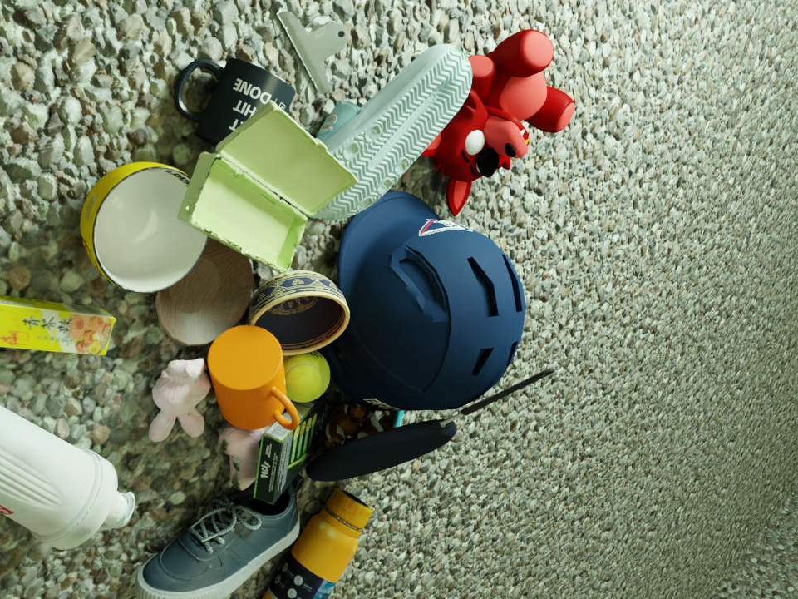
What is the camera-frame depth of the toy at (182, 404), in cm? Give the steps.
Edge pixels: (191, 359), (191, 437)
Actual size across the line of sight ≈ 8.3 cm
Size in the image = 437 - 359 = 78 px
Focal length ≈ 760 px
Depth = focal length * actual size / size in the image = 760 * 8.3 / 78 = 80.9 cm
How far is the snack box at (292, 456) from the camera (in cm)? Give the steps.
Edge pixels: (320, 398), (270, 504)
Actual size across the line of sight ≈ 14.0 cm
Size in the image = sqrt((320 - 270)^2 + (504 - 398)^2) = 117 px
Depth = focal length * actual size / size in the image = 760 * 14.0 / 117 = 90.9 cm
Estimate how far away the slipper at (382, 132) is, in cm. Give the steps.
Edge pixels: (312, 217), (465, 99)
Actual size across the line of sight ≈ 21.1 cm
Size in the image = sqrt((465 - 312)^2 + (217 - 99)^2) = 193 px
Depth = focal length * actual size / size in the image = 760 * 21.1 / 193 = 83.1 cm
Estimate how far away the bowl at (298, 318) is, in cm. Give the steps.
Edge pixels: (247, 313), (350, 313)
Actual size across the line of sight ≈ 11.5 cm
Size in the image = 350 - 247 = 103 px
Depth = focal length * actual size / size in the image = 760 * 11.5 / 103 = 84.9 cm
